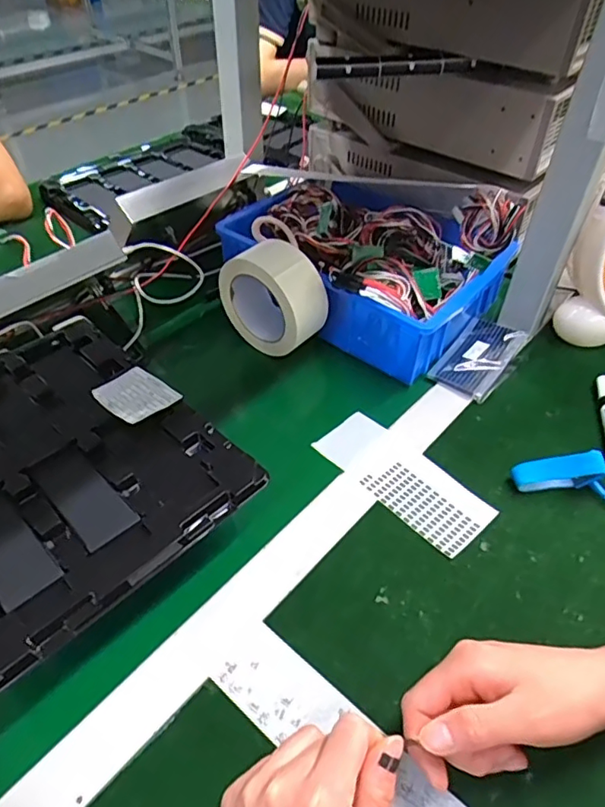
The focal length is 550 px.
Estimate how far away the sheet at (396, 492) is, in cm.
49.4
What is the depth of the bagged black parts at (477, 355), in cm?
59.7
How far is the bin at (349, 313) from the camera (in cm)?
64.1
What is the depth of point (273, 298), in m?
0.56
